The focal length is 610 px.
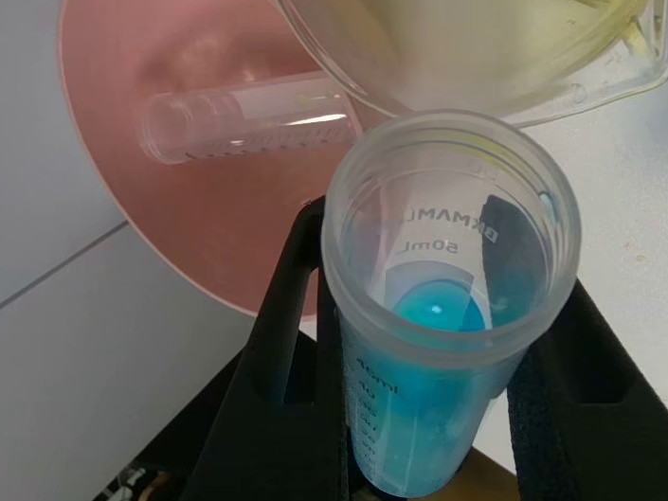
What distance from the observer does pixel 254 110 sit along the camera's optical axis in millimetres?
244

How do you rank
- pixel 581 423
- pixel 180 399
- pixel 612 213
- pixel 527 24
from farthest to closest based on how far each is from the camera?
pixel 180 399 → pixel 612 213 → pixel 527 24 → pixel 581 423

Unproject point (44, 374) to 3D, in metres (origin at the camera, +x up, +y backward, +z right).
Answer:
(-0.089, -0.449, -0.207)

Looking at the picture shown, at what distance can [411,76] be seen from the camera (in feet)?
0.809

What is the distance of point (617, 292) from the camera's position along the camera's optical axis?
24.5 centimetres

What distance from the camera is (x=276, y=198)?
0.965 ft

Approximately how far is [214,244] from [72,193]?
0.481 ft

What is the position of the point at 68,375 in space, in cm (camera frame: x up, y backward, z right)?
(-9.5, -47.6, -20.1)

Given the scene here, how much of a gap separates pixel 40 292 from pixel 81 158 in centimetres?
9.4

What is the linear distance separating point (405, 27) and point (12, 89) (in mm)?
198

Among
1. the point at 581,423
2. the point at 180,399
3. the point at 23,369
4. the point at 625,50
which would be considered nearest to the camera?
the point at 581,423

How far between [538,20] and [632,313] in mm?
125

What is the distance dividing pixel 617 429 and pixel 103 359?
495 mm

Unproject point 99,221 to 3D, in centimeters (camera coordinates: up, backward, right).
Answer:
(2.0, -41.7, -15.6)

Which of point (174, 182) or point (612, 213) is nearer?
point (612, 213)

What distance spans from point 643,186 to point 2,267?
33.8 centimetres

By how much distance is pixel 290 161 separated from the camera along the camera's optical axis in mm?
293

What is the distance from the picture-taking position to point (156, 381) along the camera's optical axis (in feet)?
2.060

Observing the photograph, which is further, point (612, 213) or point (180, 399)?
point (180, 399)

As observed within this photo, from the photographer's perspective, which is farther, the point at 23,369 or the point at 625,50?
the point at 23,369

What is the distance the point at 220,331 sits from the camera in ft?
2.349

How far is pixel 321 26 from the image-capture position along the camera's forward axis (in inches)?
5.31

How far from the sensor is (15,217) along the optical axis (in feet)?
1.151
